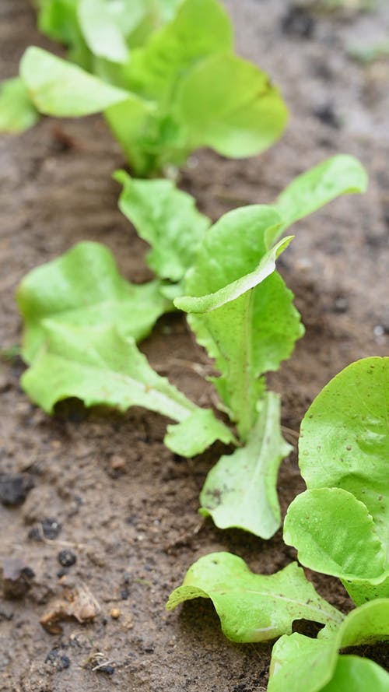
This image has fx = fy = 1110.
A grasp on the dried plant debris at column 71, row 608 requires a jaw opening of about 0.015 m.
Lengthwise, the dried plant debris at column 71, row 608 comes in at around 0.022 m.
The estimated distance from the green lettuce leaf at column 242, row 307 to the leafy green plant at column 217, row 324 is 0.020 m.
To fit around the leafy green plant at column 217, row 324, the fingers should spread 0.128 m.
